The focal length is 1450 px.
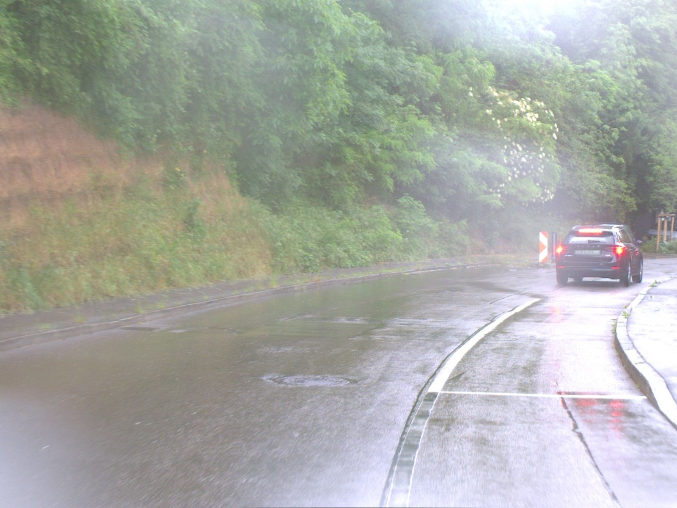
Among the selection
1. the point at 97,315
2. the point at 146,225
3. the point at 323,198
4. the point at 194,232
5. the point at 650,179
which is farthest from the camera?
the point at 650,179

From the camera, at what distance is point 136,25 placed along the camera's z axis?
85.6 feet

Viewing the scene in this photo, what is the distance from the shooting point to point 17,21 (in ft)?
78.8

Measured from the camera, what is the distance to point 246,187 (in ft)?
113

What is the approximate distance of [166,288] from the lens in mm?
26751

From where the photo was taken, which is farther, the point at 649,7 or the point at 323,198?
the point at 649,7

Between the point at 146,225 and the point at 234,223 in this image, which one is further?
the point at 234,223

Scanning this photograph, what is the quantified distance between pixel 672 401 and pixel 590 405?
747 millimetres

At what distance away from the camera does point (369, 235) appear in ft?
135

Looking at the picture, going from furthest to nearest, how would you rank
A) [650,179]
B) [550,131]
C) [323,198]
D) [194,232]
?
[650,179] > [550,131] > [323,198] > [194,232]

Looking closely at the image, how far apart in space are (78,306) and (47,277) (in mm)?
646

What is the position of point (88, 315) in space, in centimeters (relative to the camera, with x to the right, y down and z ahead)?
(-332, 81, 1932)

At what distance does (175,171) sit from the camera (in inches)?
1201

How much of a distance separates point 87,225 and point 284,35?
13.0 metres

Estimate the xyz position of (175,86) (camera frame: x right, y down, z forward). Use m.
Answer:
(-3.31, -3.38, 29.46)

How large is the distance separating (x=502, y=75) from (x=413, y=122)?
4.81m

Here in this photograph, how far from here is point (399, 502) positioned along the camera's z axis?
7.98m

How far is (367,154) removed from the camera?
42.2m

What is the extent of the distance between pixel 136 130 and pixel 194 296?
3829 mm

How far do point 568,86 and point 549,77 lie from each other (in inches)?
57.3

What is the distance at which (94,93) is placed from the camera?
27.1 m

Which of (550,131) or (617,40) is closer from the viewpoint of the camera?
(550,131)

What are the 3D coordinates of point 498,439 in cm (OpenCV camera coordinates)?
(116, 134, 1053)
